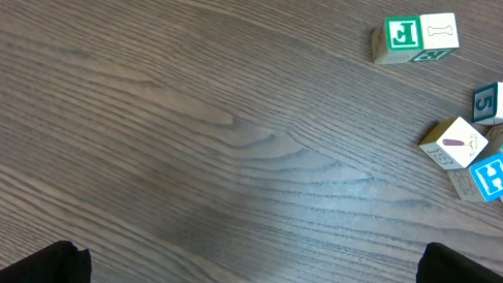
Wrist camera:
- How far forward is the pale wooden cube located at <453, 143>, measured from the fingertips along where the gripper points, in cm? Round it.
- 17 cm
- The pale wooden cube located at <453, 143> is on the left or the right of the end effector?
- right
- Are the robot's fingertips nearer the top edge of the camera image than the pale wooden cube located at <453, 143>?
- no
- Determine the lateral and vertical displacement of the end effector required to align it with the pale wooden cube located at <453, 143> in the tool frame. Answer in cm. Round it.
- 17 cm right, 4 cm down
